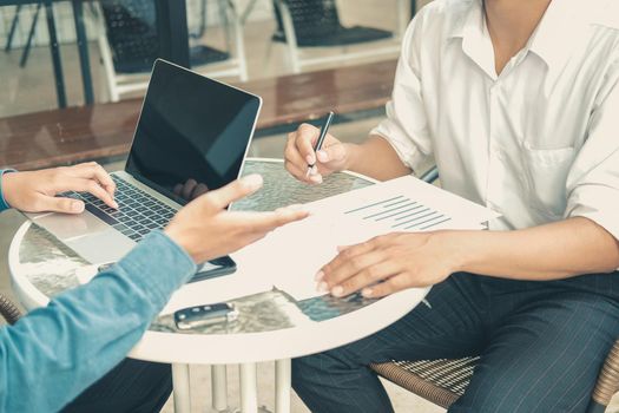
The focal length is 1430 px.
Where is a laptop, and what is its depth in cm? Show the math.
Location: (164, 163)
Edges: (81, 255), (235, 87)
Size in pixels = sqrt((235 - 81)^2 + (255 - 87)^2) = 228 px
Real size ≈ 31.7 cm
Depth = focal length * real size / size in pixels = 1430 * 31.7 / 228 = 198.8 cm
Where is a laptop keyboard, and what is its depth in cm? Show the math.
Location: (129, 210)
Edges: (63, 194), (171, 218)
Size in pixels = sqrt((171 - 63)^2 + (218 - 194)^2) = 111 px
Real size ≈ 15.6 cm
Depth = focal length * real size / size in pixels = 1430 * 15.6 / 111 = 201.0 cm
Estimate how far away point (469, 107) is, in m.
2.112
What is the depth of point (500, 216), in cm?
207.2
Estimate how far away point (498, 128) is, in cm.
208.1
